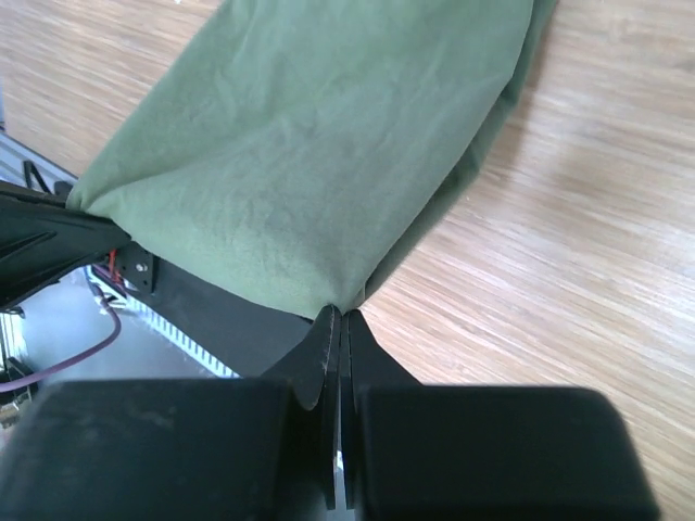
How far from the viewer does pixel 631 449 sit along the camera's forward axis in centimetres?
3.2

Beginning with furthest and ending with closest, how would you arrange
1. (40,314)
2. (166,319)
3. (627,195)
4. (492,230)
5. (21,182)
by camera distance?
(40,314)
(21,182)
(166,319)
(492,230)
(627,195)

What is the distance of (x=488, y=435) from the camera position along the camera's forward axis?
0.105 feet

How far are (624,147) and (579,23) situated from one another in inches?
2.67

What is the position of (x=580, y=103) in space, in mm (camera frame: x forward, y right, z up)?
(225, 124, 84)

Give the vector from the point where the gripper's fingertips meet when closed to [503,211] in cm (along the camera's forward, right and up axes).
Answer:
(11.2, 9.8, 4.8)

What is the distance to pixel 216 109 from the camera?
0.29 m

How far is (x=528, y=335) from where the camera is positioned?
0.900ft

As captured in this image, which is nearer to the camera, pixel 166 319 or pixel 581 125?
pixel 581 125

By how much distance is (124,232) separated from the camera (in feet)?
0.82

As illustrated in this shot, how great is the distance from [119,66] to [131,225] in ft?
0.87

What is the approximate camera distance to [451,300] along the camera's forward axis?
0.972 ft

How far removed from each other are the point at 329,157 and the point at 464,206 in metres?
0.09

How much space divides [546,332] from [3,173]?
74.0 cm

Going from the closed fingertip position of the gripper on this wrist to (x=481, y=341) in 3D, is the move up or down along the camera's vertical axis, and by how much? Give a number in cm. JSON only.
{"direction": "down", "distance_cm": 3.8}

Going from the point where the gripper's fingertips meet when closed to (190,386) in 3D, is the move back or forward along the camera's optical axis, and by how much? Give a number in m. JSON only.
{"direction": "back", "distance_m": 0.115}

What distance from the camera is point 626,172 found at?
222mm

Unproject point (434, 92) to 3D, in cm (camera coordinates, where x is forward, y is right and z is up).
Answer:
(25.4, 5.1, 10.0)

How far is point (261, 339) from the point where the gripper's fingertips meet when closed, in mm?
279

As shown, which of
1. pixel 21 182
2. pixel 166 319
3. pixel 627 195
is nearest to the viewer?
pixel 627 195

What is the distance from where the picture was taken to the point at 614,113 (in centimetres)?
21.9

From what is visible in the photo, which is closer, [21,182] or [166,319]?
[166,319]

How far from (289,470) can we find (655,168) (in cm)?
24.6

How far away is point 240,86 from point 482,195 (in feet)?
0.60

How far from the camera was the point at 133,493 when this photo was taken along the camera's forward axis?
0.097 feet

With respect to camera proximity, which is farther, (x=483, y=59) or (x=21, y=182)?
(x=21, y=182)

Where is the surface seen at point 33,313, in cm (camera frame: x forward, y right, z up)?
(69.9, -52.5, -8.8)
